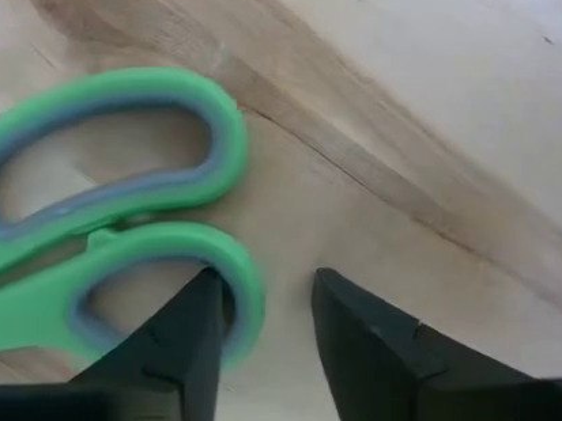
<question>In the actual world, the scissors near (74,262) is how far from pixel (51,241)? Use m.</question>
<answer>0.007 m</answer>
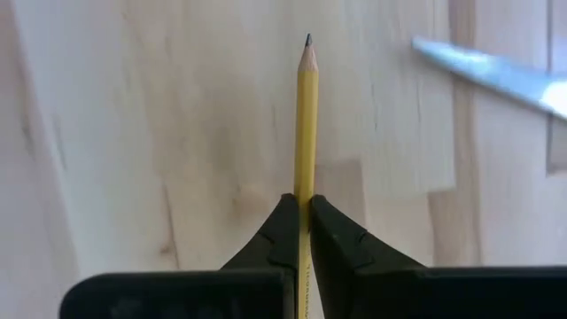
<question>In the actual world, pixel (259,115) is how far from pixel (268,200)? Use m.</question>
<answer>0.038 m</answer>
